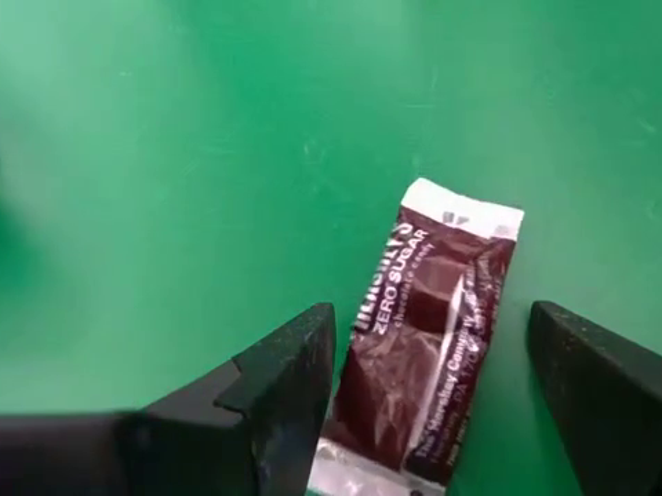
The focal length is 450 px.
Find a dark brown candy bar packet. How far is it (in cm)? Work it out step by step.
Pixel: (393, 429)
Opposite edges: (353, 330), (480, 368)
Apparent size = √((480 - 353)² + (368 - 330)²) = 133 px
Physical size ≈ 3.1 cm
Depth = focal length · physical size / apparent size = 450 · 3.1 / 133 = 10.5 cm
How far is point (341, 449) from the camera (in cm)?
10.1
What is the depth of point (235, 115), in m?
0.149
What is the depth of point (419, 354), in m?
0.103
